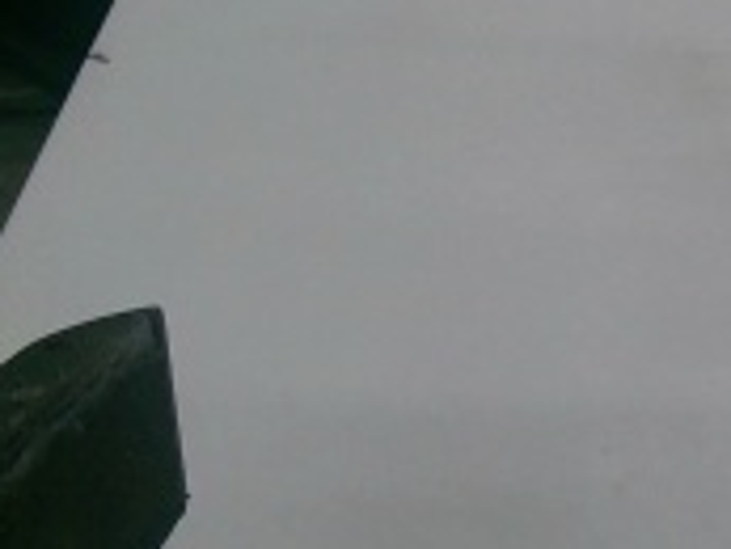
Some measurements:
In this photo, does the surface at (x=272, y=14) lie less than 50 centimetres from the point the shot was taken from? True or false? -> true
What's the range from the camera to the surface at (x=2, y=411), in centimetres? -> ~7.4 centimetres
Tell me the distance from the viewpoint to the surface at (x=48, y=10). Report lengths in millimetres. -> ~1341 millimetres
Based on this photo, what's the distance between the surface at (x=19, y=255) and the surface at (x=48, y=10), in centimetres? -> ~118.6 centimetres
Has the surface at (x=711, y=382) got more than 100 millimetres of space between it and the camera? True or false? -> true
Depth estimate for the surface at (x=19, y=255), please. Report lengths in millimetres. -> ~256 millimetres
